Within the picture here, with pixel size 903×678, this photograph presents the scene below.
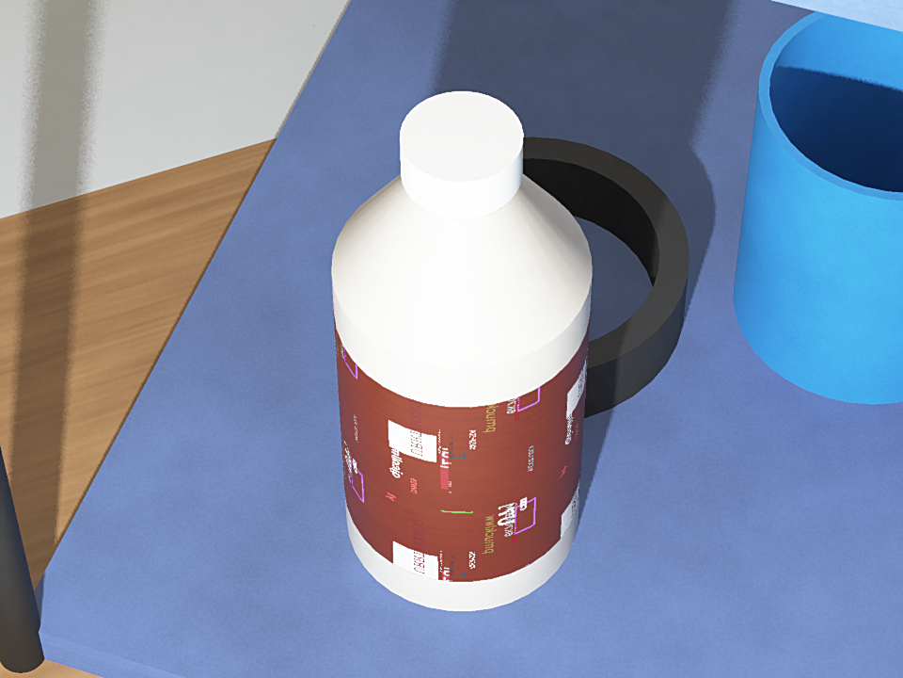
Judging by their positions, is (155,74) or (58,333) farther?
(155,74)

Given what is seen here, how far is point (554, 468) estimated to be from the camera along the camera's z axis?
71.6cm

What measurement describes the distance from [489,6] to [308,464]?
7.81 inches

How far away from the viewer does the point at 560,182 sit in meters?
0.832

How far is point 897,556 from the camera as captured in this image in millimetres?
762

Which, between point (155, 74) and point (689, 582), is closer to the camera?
point (689, 582)

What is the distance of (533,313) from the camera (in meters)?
0.665

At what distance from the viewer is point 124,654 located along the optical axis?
0.742m

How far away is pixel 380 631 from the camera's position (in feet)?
2.450

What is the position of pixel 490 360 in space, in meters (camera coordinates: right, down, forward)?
(0.010, 0.005, 0.664)

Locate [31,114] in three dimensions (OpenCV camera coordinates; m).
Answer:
(-0.140, -0.075, 0.891)

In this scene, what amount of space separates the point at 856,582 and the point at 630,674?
7.2 cm

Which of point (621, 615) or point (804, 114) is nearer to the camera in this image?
point (621, 615)

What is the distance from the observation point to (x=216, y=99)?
0.895 meters

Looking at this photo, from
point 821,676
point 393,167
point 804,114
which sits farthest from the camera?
point 393,167

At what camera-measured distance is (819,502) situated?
2.538ft

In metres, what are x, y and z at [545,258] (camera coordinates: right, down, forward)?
(0.023, -0.020, 0.666)

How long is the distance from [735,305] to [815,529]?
0.084 m

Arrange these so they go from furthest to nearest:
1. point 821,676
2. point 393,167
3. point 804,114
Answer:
1. point 393,167
2. point 804,114
3. point 821,676

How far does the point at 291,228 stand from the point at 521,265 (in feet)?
0.632

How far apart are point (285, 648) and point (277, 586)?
0.021 metres

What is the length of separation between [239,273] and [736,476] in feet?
0.552

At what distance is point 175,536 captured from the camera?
76.7 cm
